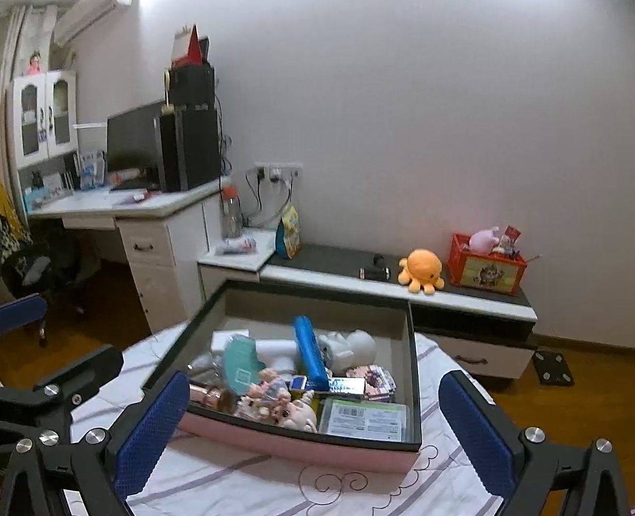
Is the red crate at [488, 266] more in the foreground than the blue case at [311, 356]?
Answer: Nope
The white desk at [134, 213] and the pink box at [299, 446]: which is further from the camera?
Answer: The white desk, it's more distant.
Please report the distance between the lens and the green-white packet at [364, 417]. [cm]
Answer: Estimated at 25.6 cm.
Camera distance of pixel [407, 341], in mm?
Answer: 354 mm from the camera.
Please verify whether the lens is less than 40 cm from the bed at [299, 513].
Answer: Yep
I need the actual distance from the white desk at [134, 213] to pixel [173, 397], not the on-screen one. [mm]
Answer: About 1177 mm.
